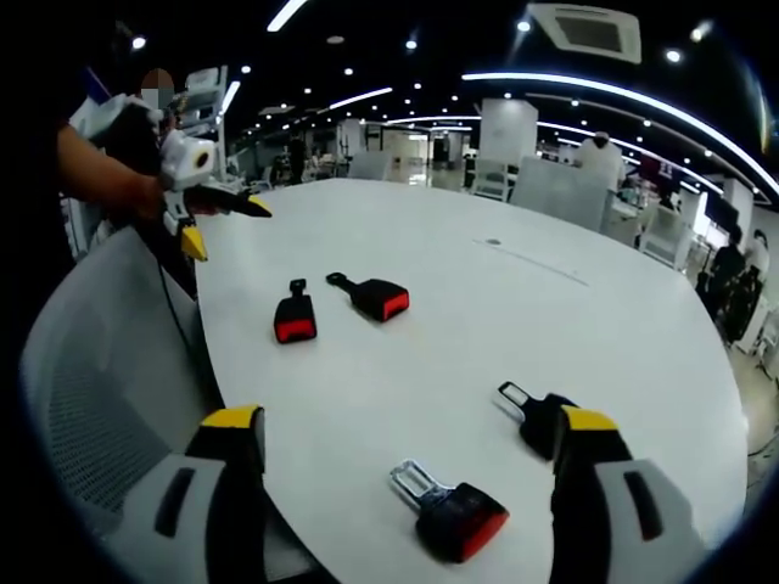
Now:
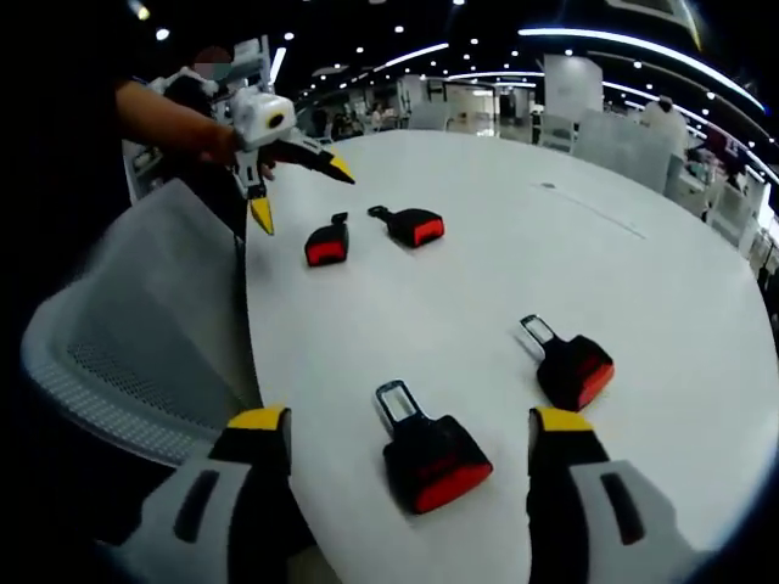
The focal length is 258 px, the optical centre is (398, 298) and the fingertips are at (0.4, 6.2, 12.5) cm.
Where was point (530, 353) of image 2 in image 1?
[511, 416]
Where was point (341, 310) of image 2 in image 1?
[326, 393]
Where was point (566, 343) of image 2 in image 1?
[540, 402]
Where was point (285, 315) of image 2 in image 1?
[267, 398]
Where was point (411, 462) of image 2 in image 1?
[448, 526]
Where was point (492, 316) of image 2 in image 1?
[470, 387]
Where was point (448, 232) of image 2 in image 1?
[411, 303]
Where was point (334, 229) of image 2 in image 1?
[299, 303]
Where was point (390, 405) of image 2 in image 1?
[407, 484]
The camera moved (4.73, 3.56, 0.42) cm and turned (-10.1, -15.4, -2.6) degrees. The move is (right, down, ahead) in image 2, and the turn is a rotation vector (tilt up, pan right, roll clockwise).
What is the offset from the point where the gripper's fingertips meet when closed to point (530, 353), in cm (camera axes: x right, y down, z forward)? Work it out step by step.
Match in image 1: (511, 416)
Lens distortion: too large to triangulate
Depth by eye ≈ 18.2 cm
Right of the camera ≈ 10.4 cm
Down from the camera ≈ 4.4 cm
From the fingertips = (right, down, depth) - fingertips = (10.4, 4.4, 18.2) - (0.4, 6.2, 12.5) = (10.0, -1.8, 5.7) cm
If I closed now, would that point be between the fingertips? no
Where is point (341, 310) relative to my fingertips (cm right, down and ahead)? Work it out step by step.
Match in image 1: (326, 393)
Lens distortion: too large to triangulate
Depth by eye ≈ 24.4 cm
Right of the camera = (x - centre x) × depth / focal length = (341 - 398) × 24.4 / 258 = -5.4 cm
Down from the camera = (y - centre y) × depth / focal length = (310 - 298) × 24.4 / 258 = 1.1 cm
From the fingertips = (right, down, depth) - fingertips = (-5.4, 1.1, 24.4) - (0.4, 6.2, 12.5) = (-5.8, -5.1, 11.9) cm
If I closed now, would that point be between the fingertips? no
